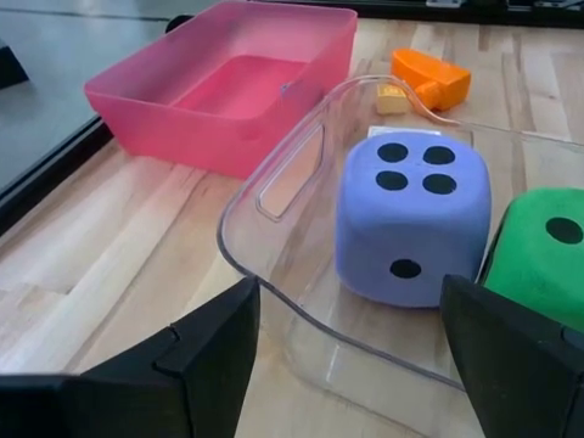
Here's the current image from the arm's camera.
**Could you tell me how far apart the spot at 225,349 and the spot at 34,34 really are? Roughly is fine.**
About 411 cm.

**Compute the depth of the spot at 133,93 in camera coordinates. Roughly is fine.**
About 42 cm.

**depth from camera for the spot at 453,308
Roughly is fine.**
About 9 cm.

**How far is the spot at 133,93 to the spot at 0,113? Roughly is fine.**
About 255 cm.

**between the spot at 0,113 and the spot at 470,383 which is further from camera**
The spot at 0,113.

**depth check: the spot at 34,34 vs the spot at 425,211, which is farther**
The spot at 34,34.

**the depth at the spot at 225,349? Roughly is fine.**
About 8 cm.

